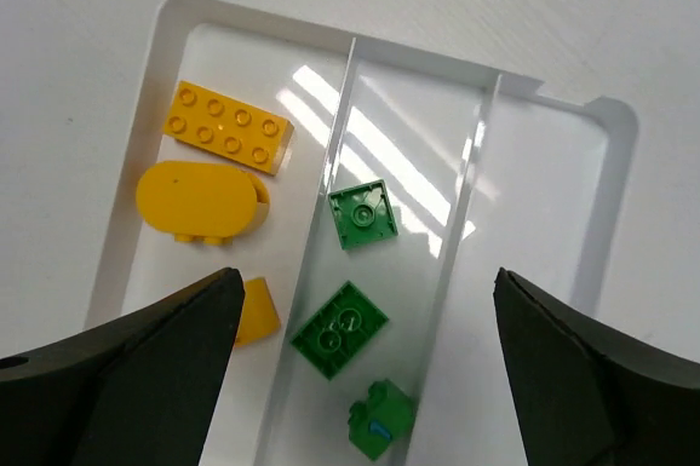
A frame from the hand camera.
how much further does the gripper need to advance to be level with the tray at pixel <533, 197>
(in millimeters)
113 millimeters
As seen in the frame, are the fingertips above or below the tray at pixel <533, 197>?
below
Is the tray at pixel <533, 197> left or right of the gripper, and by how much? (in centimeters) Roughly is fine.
9 centimeters right
